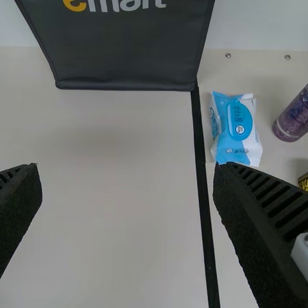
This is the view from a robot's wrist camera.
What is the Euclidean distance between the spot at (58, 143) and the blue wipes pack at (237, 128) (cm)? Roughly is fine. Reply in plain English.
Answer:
The distance of the spot at (58, 143) from the blue wipes pack at (237, 128) is about 33 centimeters.
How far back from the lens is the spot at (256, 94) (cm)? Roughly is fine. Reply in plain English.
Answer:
By my estimate, the spot at (256, 94) is 55 centimeters from the camera.
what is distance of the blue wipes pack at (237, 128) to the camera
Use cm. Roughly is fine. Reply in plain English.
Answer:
The camera depth at the blue wipes pack at (237, 128) is 44 centimeters.
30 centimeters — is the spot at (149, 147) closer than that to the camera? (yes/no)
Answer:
no
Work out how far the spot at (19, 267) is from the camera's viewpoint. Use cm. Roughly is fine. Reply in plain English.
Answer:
From the lens, the spot at (19, 267) is about 38 centimeters away.
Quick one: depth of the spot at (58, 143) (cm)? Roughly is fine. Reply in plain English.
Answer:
Looking through the camera, the spot at (58, 143) is about 48 centimeters away.
